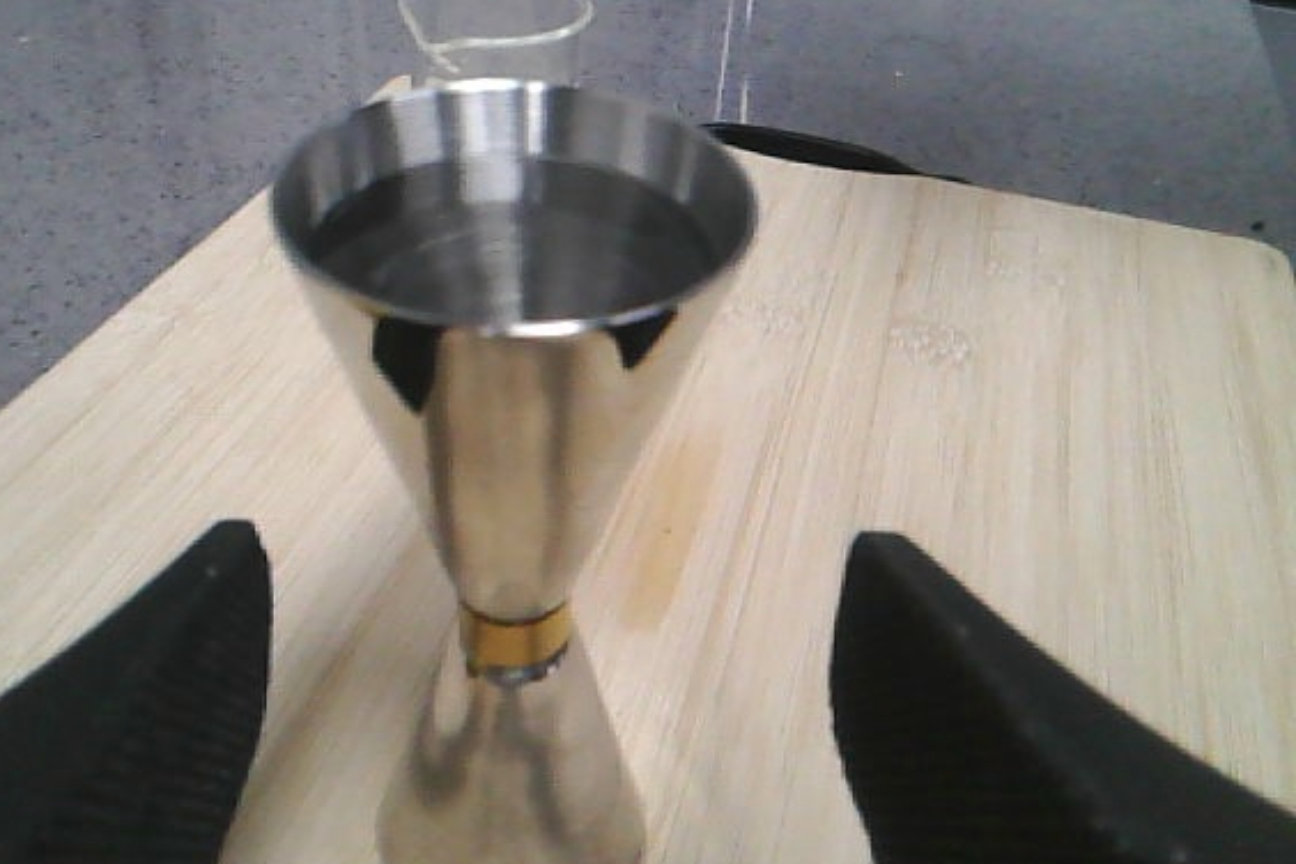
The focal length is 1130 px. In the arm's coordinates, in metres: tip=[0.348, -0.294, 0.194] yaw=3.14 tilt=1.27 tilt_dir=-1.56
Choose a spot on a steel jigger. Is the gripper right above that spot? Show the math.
Steel jigger: pixel (518, 444)
Spot straight below the gripper: (558, 604)
Offset right in the image ≈ -0.004 m
Offset up in the image ≈ 0.003 m
Image right, in the arm's axes = (cos(yaw), sin(yaw)) = (cos(3.14), sin(3.14)) = (-1.000, 0.002)
Image up, in the arm's axes = (-sin(yaw), cos(yaw)) = (-0.002, -1.000)
Move = offset right × image right + offset up × image up = -0.004 × (-1.000, 0.002) + 0.003 × (-0.002, -1.000) = (0.004, -0.003) m
Target = tip + move = (0.348, -0.294) + (0.004, -0.003) = (0.352, -0.297) m
Length of the move = √(0.004² + (-0.003)²) = 0.005 m
Lined up (within 0.02 m)? 0.005 < 0.02, so yes
